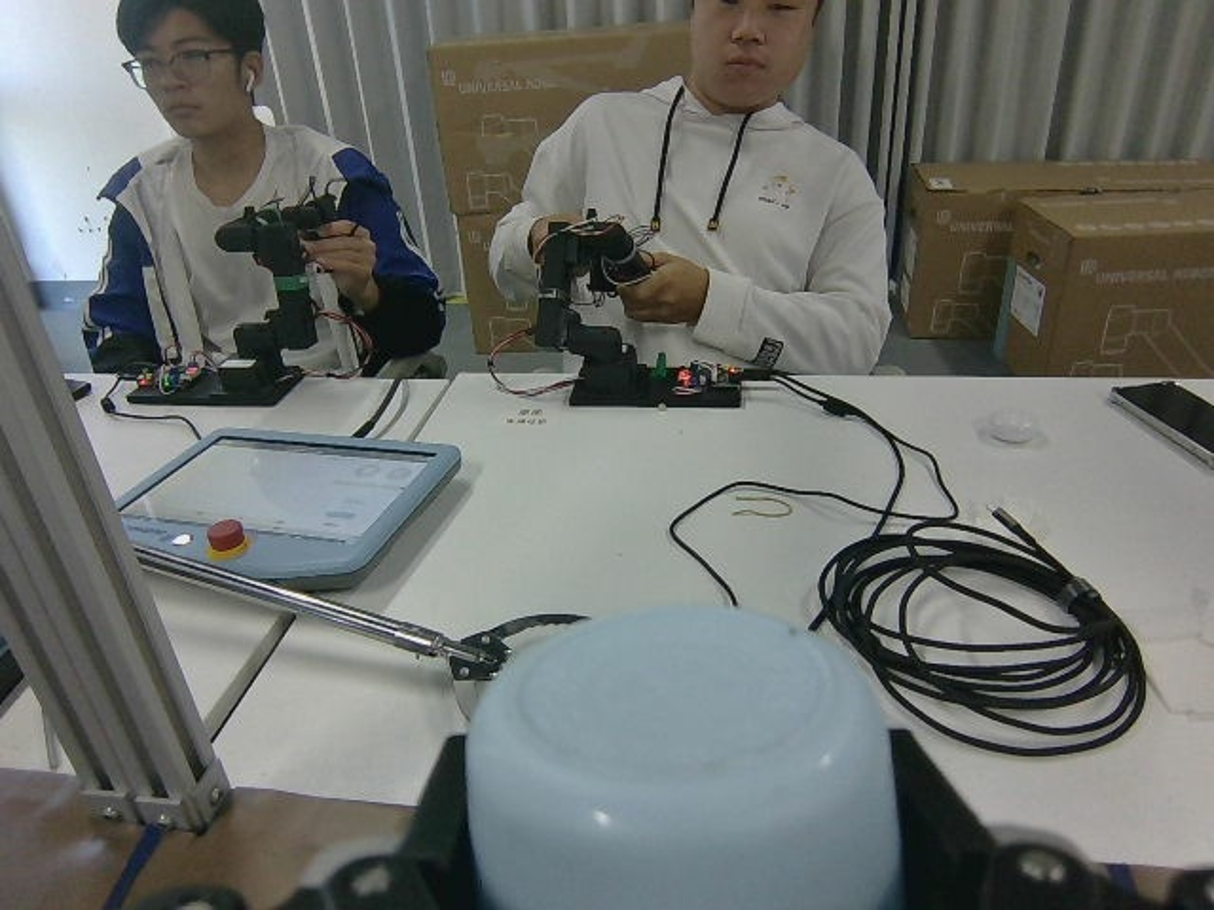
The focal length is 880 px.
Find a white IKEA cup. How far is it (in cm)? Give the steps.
Pixel: (676, 757)
Opposite edges: (467, 758), (888, 758)
Apparent size = 888 − 467 = 421 px
Real size ≈ 5.7 cm
Depth = focal length × real size / apparent size = 880 × 5.7 / 421 = 11.9 cm
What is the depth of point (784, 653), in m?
0.130
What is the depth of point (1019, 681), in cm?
60.7
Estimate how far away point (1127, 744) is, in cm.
56.9
